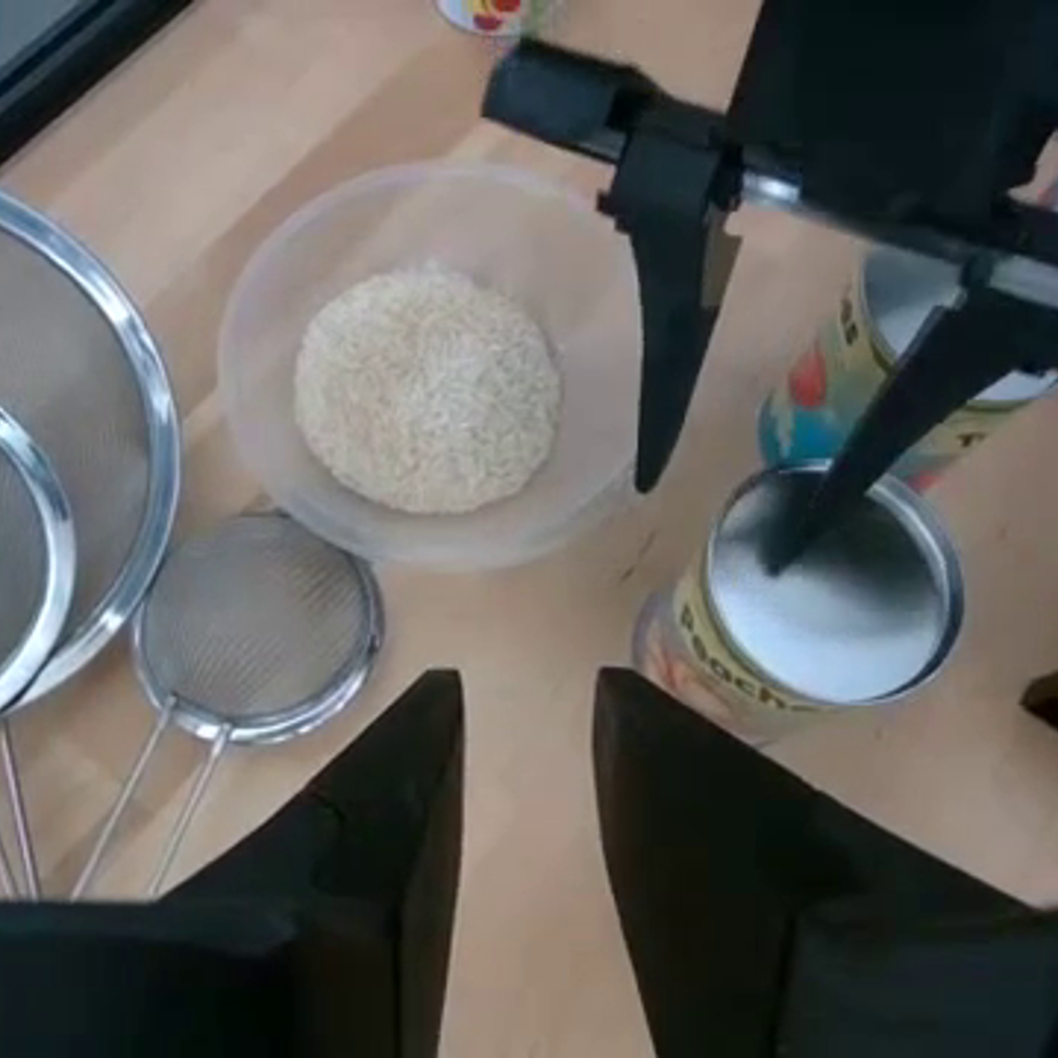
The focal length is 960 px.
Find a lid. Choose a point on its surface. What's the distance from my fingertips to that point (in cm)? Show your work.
Where the fingertips would meet: pixel (523, 705), depth: about 11.0 cm
Lid: pixel (847, 627), depth: about 23.8 cm
Forward = object depth - fingertip depth = 23.8 - 11.0 = 12.8 cm
Right of the fingertips: about 9.3 cm
Down from the fingertips: about 0.3 cm
Straight-line distance = sqrt(forward^2 + right^2 + down^2) = sqrt(12.8^2 + 9.3^2 + 0.3^2) = 15.8 cm
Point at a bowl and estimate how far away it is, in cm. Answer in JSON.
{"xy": [489, 221], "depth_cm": 36.2}
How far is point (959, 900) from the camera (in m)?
0.057
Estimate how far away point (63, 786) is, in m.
0.317
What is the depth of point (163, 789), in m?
0.318
